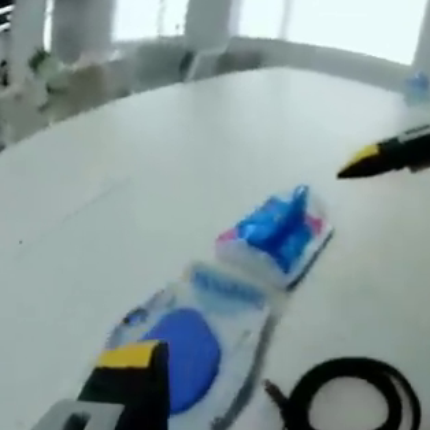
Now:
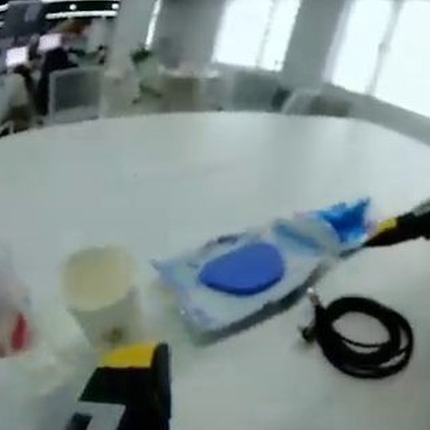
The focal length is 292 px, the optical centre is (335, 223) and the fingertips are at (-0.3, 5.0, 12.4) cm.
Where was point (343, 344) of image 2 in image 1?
out of view
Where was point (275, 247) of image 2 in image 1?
[201, 313]
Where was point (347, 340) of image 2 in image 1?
out of view
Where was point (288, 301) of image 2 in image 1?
[240, 403]
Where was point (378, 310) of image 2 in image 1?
[362, 367]
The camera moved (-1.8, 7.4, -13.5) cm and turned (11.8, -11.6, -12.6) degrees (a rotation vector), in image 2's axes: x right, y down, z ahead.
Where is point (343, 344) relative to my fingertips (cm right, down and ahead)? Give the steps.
Same point in image 1: out of view, so can't triangulate
Estimated depth ≈ 26.2 cm
Right of the camera ≈ 0.8 cm
Down from the camera ≈ 11.6 cm
Offset = (right, down, depth) - fingertips = (0.8, 11.6, 26.2) - (-0.3, 5.0, 12.4) = (1.1, 6.6, 13.8) cm
Between the fingers? no
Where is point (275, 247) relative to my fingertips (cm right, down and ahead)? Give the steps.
Same point in image 1: (201, 313)
Lens distortion: significant, but it mostly cancels in the depth
Without the rotation = (201, 313) rotated by (-11.8, 11.6, 12.6) degrees = (237, 348)
Shift in y = 348 - 247 = 101 px
Pixels from centre = 348 - 223 = 125 px
Depth = (focal length * move down - pixels from centre * move ahead) / shift = (292 * 7.4 - 125 * (-13.5)) / 101 = (2160.8 - (-1687.5)) / 101 = 3848.3 / 101 = 38.1 cm
Right of the camera = (x - centre x) * depth / focal length = (275 - 335) * 38.1 / 292 = -7.8 cm
Down from the camera = (y - centre y) * depth / focal length = (247 - 223) * 38.1 / 292 = 3.1 cm
Offset = (right, down, depth) - fingertips = (-7.8, 3.1, 38.1) - (-0.3, 5.0, 12.4) = (-7.5, -1.9, 25.7) cm
Between the fingers? no
